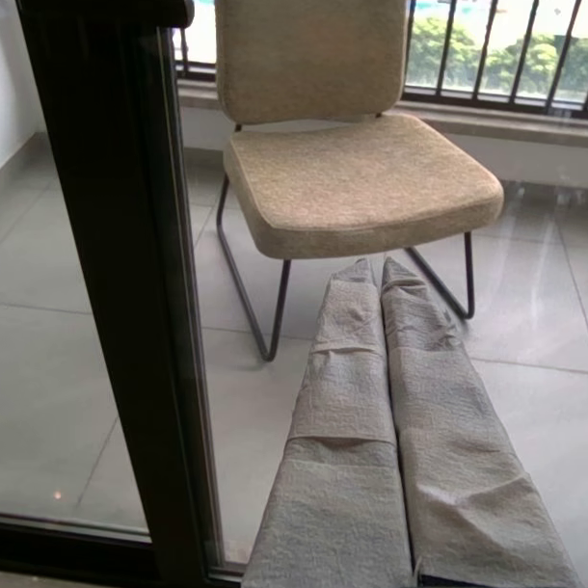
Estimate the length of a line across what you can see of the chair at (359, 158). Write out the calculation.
Actual size ≈ 65.0 cm
Opposite edges: (224, 160), (472, 157)
Size in pixels = √((472 - 224)² + (160 - 157)²) = 248 px
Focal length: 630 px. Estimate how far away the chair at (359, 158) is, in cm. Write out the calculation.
Depth = focal length × actual size / size in pixels = 630 × 65.0 / 248 = 165.1 cm
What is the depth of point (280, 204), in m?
1.434
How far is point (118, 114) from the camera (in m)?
0.493
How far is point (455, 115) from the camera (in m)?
2.115
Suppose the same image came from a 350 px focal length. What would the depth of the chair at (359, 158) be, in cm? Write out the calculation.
Depth = focal length × actual size / size in pixels = 350 × 65.0 / 248 = 91.7 cm
